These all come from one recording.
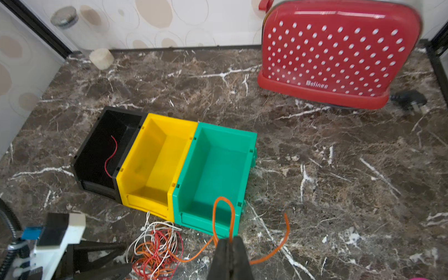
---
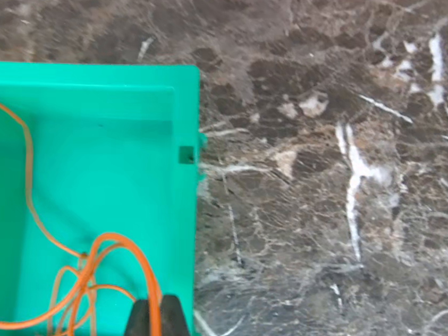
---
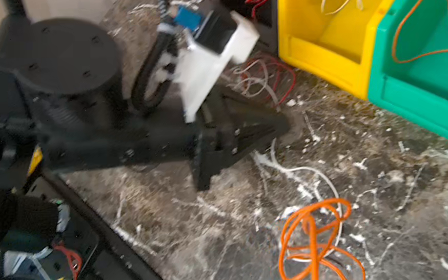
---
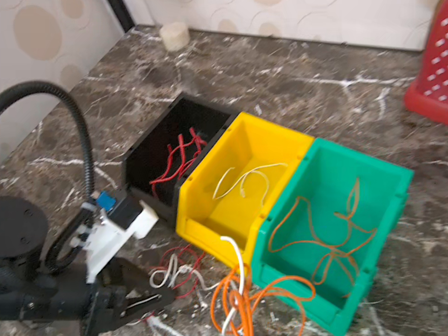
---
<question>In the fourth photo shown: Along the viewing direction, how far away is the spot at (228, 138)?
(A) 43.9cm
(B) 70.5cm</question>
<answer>(A)</answer>
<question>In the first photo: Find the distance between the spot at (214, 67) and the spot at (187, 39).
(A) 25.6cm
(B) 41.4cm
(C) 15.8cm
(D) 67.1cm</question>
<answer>(C)</answer>
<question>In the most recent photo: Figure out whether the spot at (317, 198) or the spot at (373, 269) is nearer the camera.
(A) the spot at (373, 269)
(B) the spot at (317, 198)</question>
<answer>(A)</answer>
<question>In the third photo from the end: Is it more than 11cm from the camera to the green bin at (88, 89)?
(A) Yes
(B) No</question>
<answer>(A)</answer>
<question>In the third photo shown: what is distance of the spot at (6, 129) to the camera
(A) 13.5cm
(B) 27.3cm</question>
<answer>(B)</answer>
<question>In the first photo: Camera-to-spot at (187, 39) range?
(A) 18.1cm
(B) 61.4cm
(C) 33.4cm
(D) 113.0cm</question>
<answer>(B)</answer>
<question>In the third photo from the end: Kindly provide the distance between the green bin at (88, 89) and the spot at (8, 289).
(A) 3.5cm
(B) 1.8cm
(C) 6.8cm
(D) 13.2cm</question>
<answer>(D)</answer>
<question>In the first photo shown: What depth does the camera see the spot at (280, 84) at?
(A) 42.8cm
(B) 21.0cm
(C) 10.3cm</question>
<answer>(A)</answer>
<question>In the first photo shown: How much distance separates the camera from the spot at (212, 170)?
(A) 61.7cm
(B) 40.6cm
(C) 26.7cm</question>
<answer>(B)</answer>
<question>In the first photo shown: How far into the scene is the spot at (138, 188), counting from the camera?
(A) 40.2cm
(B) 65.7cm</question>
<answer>(A)</answer>
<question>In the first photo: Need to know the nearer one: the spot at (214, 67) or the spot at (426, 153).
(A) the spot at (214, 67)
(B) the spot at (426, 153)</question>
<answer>(B)</answer>
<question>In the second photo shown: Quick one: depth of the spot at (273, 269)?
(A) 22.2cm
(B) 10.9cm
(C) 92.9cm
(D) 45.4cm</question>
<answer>(A)</answer>
